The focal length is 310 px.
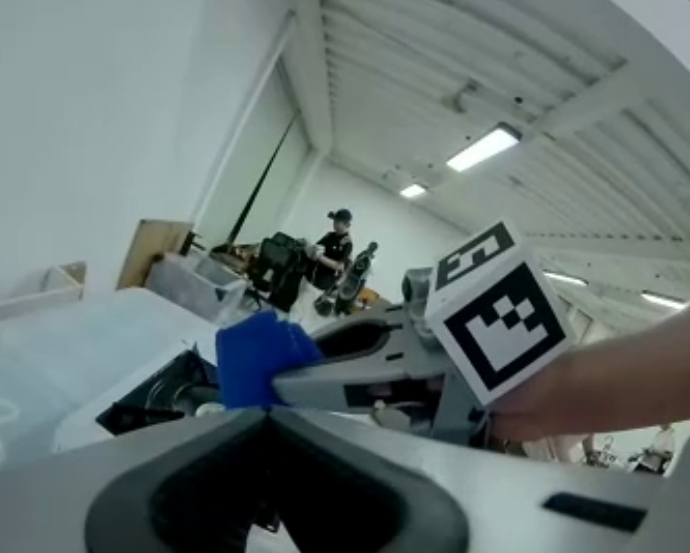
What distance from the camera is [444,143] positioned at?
346.7cm

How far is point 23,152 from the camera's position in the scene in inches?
22.84

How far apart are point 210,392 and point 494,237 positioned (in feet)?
1.242

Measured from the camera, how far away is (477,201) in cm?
469.8

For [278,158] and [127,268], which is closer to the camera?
[127,268]

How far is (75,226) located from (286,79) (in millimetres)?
2670

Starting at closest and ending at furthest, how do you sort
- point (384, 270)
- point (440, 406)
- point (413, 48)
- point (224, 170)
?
point (440, 406) → point (413, 48) → point (224, 170) → point (384, 270)

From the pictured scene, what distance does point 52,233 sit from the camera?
2.755 feet

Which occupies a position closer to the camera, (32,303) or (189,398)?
(189,398)

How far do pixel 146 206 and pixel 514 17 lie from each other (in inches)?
90.43

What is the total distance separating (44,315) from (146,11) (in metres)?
1.116

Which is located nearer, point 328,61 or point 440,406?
point 440,406

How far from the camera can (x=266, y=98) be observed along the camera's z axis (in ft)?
8.432

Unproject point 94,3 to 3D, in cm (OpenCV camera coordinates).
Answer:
(-70.1, -84.2, 54.0)

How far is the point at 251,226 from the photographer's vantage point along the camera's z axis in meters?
4.075

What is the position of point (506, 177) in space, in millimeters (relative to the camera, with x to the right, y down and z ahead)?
(1896, -1101, 3483)

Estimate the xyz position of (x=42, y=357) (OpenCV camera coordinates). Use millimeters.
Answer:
(-438, 133, 322)

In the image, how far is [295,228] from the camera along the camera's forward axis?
16.421 feet

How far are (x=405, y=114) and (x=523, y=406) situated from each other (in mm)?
3585

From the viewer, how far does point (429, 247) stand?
207.29 inches

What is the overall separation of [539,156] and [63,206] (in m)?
3.512

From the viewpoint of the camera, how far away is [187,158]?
1.563 meters

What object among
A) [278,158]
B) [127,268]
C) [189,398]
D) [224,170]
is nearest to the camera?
[189,398]
